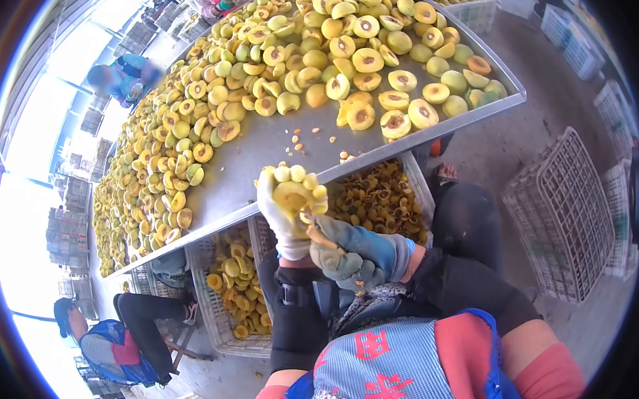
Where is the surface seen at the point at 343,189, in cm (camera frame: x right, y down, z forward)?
(7.3, -3.1, 66.1)

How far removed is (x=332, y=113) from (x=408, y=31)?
341 mm

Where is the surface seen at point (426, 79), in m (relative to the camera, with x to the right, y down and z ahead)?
(0.244, -0.272, 0.391)

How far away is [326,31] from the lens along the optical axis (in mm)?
412

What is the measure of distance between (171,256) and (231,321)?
1.188ft

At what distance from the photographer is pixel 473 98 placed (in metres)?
0.313

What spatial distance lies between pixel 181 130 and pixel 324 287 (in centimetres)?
61.6

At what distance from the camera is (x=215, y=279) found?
701 mm

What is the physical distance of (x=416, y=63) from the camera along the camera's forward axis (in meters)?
0.406

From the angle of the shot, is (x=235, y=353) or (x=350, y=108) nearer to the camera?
(x=350, y=108)

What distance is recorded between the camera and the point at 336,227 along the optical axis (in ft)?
0.880

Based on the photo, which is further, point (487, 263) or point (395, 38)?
point (395, 38)

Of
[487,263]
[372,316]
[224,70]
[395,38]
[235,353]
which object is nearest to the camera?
[487,263]

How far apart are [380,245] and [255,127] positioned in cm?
44.0

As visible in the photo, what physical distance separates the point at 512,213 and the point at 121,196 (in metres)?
1.735

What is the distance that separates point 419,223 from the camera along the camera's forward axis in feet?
1.929

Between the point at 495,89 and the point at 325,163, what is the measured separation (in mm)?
409

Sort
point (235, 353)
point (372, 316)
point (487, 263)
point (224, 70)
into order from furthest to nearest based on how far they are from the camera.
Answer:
point (235, 353), point (224, 70), point (372, 316), point (487, 263)

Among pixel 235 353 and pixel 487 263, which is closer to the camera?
pixel 487 263

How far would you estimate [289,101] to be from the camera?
0.463m

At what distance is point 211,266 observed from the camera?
75.5 cm

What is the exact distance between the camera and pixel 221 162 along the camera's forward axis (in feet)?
1.819

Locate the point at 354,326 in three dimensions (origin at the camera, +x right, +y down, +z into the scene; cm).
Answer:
(5.9, 21.8, 31.9)
